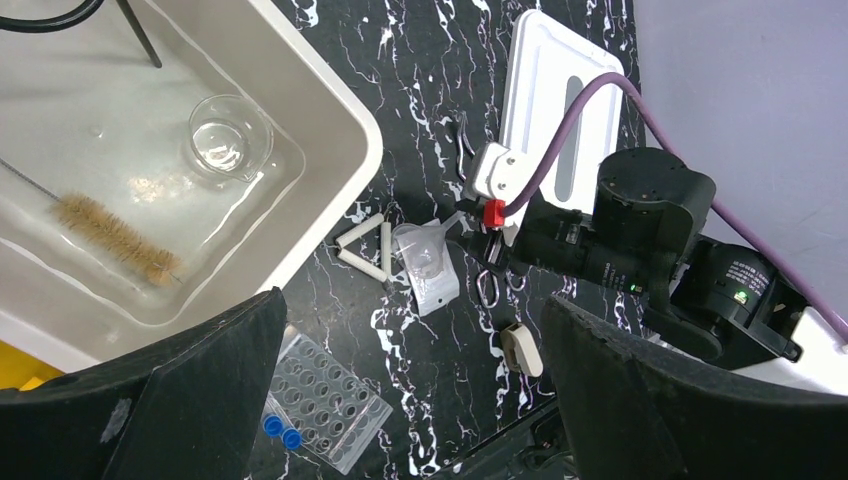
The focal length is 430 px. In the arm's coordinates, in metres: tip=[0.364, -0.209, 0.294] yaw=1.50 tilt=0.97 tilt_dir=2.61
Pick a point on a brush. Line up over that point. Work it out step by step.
Brush: pixel (114, 241)
Going straight down, the gripper lands at: (292, 265)
Gap right in the picture ≈ -0.092 m
Gap up in the picture ≈ 0.011 m
Picture right, in the arm's axes = (cos(yaw), sin(yaw)) = (cos(1.50), sin(1.50)) = (0.071, 0.997)
Picture up, in the arm's axes = (-sin(yaw), cos(yaw)) = (-0.997, 0.071)
Move = gap right × picture right + gap up × picture up = -0.092 × (0.071, 0.997) + 0.011 × (-0.997, 0.071) = (-0.017, -0.091) m
New position = tip + move = (0.364, -0.209) + (-0.017, -0.091) = (0.347, -0.300) m
Length of the move = √((-0.017)² + (-0.091)²) = 0.093 m
Lined up before the move (within 0.02 m)? 0.093 ≥ 0.02, so no
